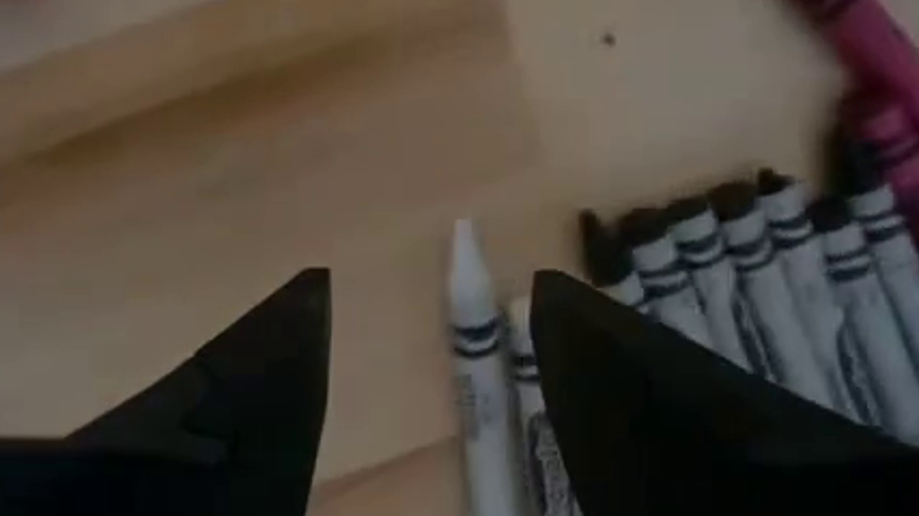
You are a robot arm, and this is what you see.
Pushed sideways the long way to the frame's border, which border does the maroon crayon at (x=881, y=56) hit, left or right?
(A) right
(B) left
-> B
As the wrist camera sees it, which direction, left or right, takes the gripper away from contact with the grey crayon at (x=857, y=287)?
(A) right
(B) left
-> B
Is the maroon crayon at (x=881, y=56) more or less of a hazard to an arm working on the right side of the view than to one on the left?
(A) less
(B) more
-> B
